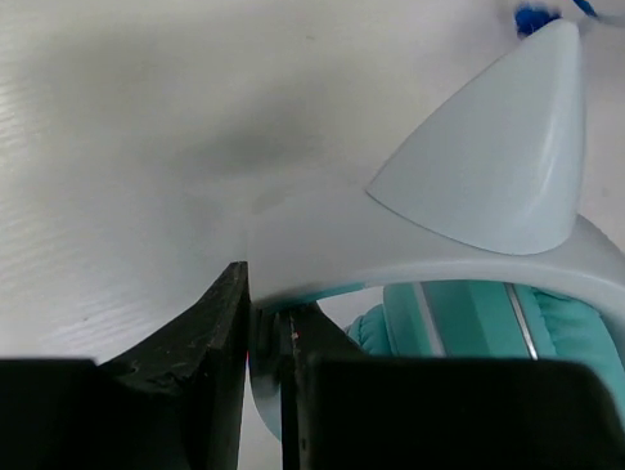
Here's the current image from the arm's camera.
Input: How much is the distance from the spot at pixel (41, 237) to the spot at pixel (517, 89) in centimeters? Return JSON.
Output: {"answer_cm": 22.1}
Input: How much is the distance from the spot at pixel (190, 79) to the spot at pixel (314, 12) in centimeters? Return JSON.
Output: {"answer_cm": 8.0}
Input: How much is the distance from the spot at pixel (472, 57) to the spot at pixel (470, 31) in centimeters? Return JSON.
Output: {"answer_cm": 1.6}
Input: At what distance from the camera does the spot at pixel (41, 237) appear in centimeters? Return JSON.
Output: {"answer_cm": 23.7}
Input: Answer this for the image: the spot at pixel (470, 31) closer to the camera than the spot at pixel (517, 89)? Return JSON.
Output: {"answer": false}
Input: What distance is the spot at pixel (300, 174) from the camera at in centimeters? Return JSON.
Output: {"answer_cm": 29.4}
